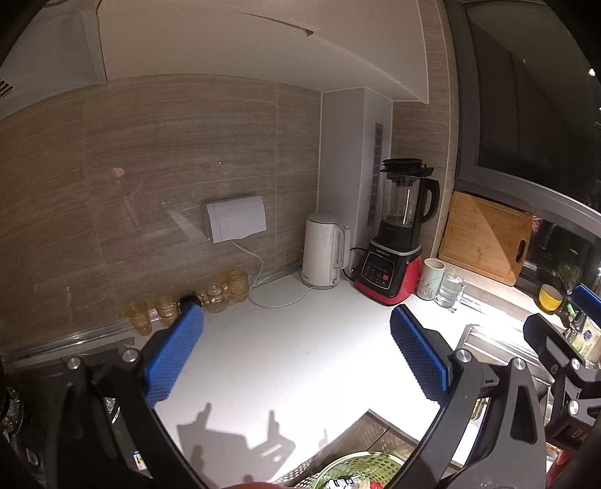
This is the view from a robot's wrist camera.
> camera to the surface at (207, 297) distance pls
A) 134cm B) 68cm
B
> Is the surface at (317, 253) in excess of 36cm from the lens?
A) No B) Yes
B
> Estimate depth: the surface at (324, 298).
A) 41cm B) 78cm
B
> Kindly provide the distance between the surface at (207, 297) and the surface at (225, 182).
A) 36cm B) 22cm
A
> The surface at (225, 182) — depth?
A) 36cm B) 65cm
B
